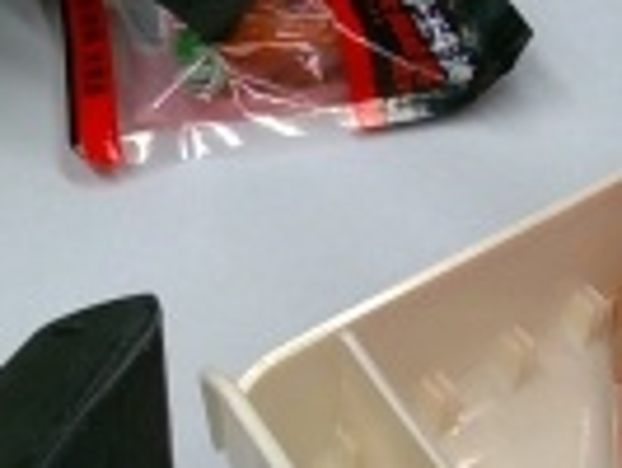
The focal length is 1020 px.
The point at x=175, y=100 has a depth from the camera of 33.5 cm.
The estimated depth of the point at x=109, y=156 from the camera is 32.6 cm.
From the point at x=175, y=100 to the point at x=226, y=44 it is 2.7 cm.
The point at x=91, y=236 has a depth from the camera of 30.7 cm.
